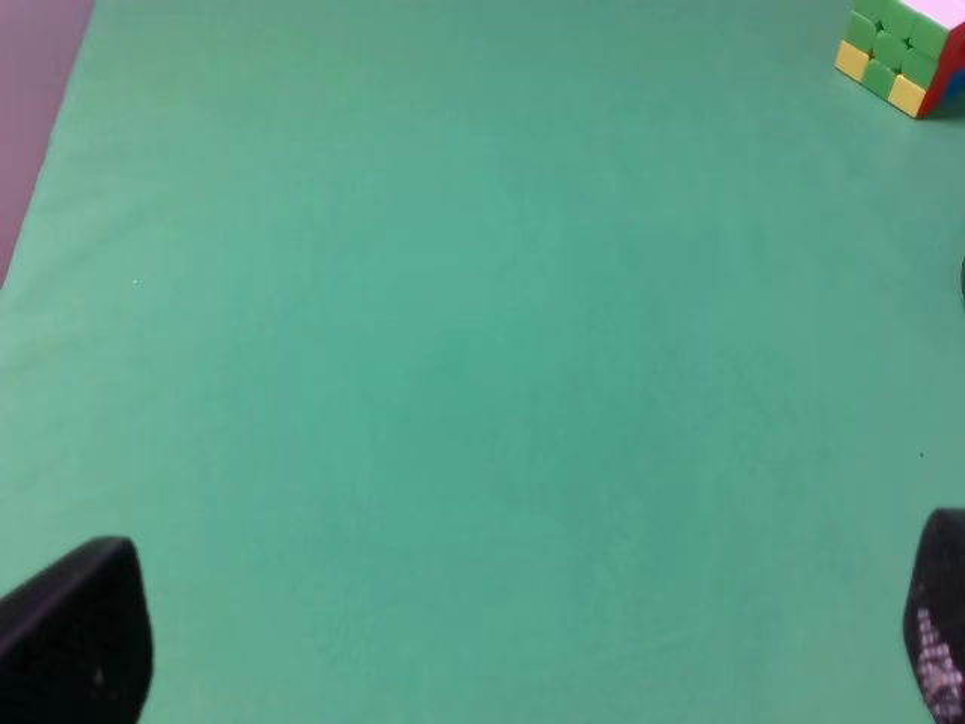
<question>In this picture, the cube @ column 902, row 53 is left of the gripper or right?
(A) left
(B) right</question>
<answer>(B) right</answer>
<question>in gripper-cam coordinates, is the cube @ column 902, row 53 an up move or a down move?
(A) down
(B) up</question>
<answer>(B) up</answer>
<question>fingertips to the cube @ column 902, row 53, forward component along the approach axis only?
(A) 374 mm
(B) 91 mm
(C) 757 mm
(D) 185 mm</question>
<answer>(A) 374 mm</answer>
